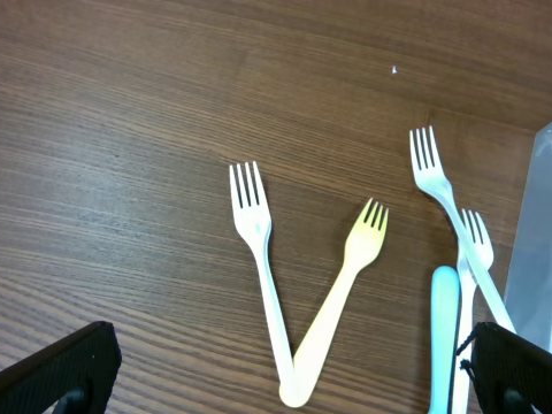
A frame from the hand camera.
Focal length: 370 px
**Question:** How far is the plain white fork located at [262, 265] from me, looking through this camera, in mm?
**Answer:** 263

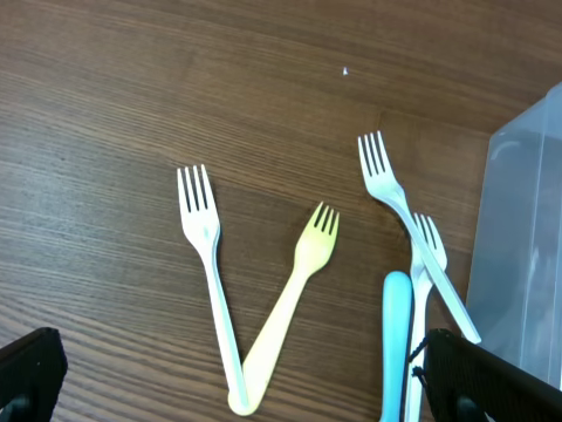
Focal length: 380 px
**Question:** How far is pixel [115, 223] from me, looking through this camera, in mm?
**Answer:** 261

